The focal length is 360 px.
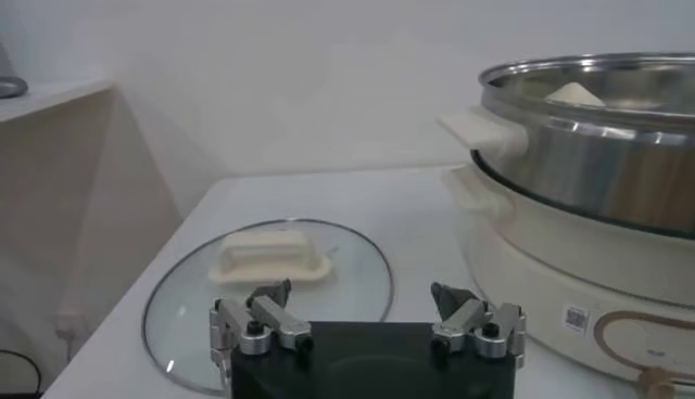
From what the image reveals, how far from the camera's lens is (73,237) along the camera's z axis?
79.5 cm

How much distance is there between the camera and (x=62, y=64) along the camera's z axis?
629 millimetres

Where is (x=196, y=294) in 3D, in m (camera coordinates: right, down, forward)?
(-0.177, 0.104, 0.417)

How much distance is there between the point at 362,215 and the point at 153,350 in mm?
324

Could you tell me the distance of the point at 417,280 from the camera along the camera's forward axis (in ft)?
1.364

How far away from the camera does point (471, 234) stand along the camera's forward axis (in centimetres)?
38.4

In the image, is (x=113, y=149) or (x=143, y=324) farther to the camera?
(x=113, y=149)

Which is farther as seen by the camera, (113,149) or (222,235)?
(113,149)

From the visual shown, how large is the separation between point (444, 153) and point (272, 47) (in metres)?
0.364

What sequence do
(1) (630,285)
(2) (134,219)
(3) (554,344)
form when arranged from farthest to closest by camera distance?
(2) (134,219) → (3) (554,344) → (1) (630,285)

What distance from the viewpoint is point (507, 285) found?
1.077 feet

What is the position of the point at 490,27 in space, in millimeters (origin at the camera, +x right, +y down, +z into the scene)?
(231, -288, 576)

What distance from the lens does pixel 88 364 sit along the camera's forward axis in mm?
344

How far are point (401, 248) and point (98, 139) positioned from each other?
0.624m

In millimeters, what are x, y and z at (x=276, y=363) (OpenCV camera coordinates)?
(-27, 61, 137)

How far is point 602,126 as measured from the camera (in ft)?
0.722

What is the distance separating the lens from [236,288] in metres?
0.417

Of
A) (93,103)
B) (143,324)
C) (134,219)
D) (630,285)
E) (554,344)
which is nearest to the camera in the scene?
(630,285)

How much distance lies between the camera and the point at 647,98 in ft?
1.323

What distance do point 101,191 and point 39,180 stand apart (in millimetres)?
124

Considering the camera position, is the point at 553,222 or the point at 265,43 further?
the point at 265,43

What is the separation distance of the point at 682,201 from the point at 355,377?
0.714ft

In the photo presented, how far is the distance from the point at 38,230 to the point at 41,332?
342 millimetres
